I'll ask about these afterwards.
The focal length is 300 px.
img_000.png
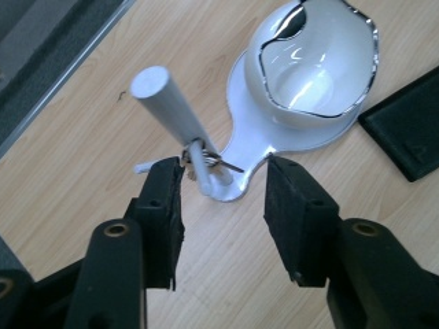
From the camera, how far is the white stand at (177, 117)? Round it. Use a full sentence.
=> From the viewpoint of this photo, the white stand at (177, 117) is 17 cm away.
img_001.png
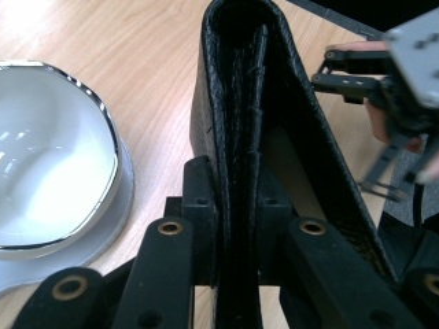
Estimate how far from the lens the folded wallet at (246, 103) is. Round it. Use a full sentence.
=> The folded wallet at (246, 103) lies at roughly 9 cm from the camera.
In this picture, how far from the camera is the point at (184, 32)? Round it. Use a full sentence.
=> The point at (184, 32) lies at roughly 37 cm from the camera.
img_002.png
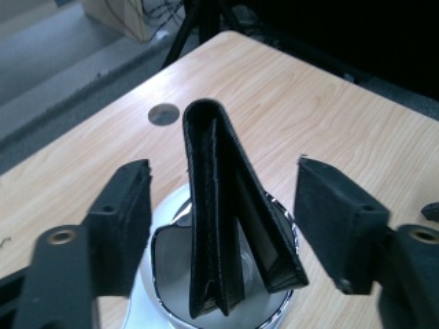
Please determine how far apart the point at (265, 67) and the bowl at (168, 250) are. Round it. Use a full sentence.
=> The estimated distance from the bowl at (168, 250) to the point at (265, 67) is 41 cm.
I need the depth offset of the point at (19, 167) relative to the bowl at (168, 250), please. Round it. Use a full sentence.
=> The point at (19, 167) is farther from the camera than the bowl at (168, 250) by 17 cm.
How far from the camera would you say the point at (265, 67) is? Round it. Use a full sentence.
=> The point at (265, 67) sits 53 cm from the camera.
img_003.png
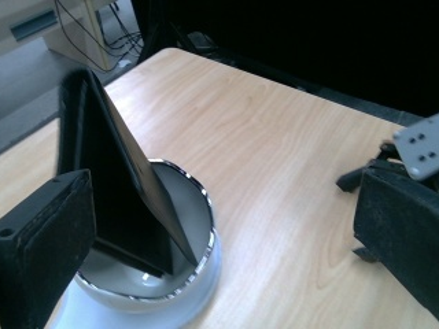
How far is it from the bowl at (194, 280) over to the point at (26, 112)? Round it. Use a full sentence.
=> The bowl at (194, 280) and the point at (26, 112) sit about 149 cm from each other.
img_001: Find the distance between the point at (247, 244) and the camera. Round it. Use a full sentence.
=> In camera coordinates, the point at (247, 244) has a depth of 8 cm.
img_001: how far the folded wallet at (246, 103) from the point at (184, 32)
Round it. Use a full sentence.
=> Measured in 3D, the distance from the folded wallet at (246, 103) to the point at (184, 32) is 32 cm.
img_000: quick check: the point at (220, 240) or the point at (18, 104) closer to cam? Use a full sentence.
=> Of the point at (18, 104) and the point at (220, 240), the one nearer the lens is the point at (220, 240).
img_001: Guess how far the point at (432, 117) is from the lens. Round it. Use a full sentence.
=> The depth of the point at (432, 117) is 23 cm.
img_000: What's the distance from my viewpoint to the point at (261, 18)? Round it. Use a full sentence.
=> The point at (261, 18) lies at roughly 43 cm from the camera.
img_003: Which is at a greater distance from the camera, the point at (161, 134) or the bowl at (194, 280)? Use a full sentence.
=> Of the pair the point at (161, 134) and the bowl at (194, 280), the one farther out is the point at (161, 134).
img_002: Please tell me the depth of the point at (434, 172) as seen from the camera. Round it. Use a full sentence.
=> The point at (434, 172) sits 40 cm from the camera.
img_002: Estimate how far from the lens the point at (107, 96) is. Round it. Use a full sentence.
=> Measured from the camera, the point at (107, 96) is 132 cm away.
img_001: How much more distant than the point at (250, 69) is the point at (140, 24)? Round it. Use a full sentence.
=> The difference in camera distance, the point at (140, 24) minus the point at (250, 69), is 27 cm.
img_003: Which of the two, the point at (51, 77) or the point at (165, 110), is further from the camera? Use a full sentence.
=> Ranking the point at (51, 77) and the point at (165, 110) by depth, the farther comes out as the point at (51, 77).
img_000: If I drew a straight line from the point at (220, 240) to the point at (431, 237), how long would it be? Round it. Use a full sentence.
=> The 3D distance between the point at (220, 240) and the point at (431, 237) comes to 23 cm.
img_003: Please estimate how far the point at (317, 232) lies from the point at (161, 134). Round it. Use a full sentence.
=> The distance separating the point at (317, 232) and the point at (161, 134) is roughly 26 cm.
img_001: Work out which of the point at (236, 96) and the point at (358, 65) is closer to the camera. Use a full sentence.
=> Between the point at (236, 96) and the point at (358, 65), the one closer to the camera is the point at (236, 96).
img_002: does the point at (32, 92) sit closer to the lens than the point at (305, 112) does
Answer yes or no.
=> no
